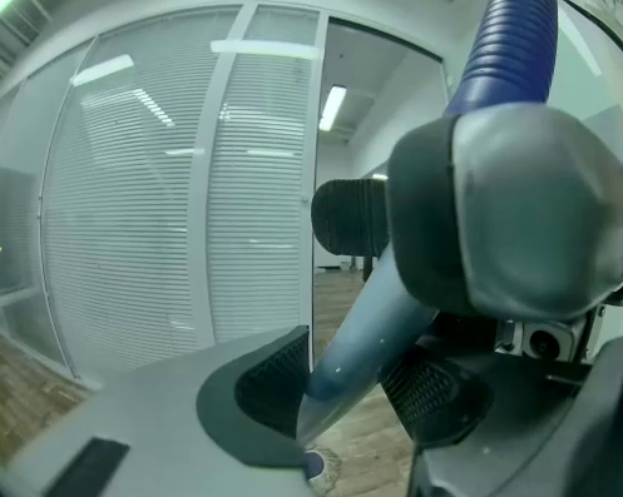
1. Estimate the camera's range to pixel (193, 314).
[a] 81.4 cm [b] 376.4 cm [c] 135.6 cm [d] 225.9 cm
a
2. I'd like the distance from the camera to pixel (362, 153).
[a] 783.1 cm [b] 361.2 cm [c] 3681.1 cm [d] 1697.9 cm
b
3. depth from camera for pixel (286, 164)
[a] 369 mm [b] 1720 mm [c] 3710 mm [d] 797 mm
d
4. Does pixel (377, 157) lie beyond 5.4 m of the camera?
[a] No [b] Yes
a
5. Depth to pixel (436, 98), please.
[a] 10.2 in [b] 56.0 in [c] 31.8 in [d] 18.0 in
b
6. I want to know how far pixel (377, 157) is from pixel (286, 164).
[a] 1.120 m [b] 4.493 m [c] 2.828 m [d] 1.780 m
c
